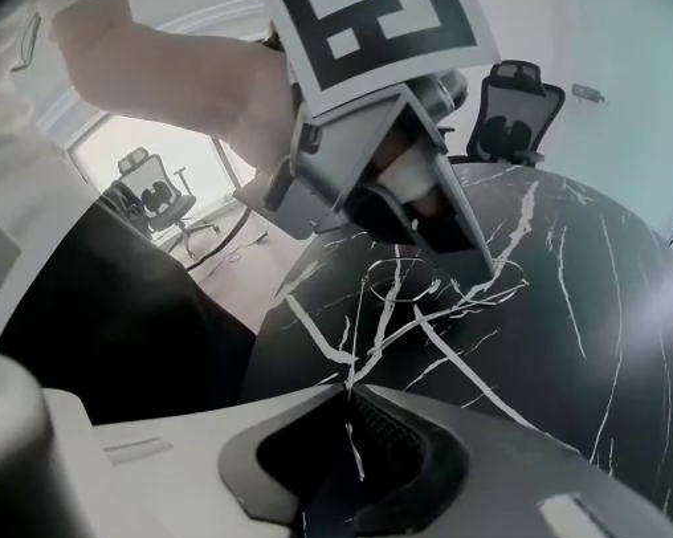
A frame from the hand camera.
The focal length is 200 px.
Relative to the camera, pixel (337, 342) sits at a depth of 0.16 meters.
Relative to the camera, pixel (269, 257) sits at a depth of 1.52 meters.
Relative to the camera, pixel (262, 252) sits at a depth of 1.60 meters.
Relative to the camera, pixel (198, 249) sits at a depth of 1.93 meters.
Relative to the camera, pixel (506, 204) sits at a depth of 0.24 meters.
Relative to the camera, pixel (482, 341) sits at a depth of 0.13 meters.
